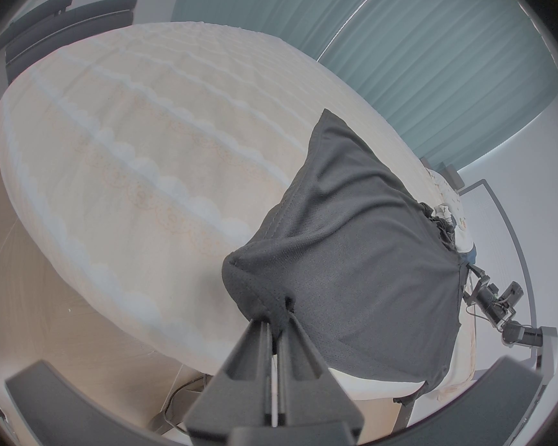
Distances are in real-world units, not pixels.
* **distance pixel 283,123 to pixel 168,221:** 193 millimeters
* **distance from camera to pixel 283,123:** 210 millimeters
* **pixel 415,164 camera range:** 795 millimeters
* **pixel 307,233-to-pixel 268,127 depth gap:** 50 millimeters
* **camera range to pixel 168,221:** 96 millimeters
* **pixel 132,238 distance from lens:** 81 millimeters
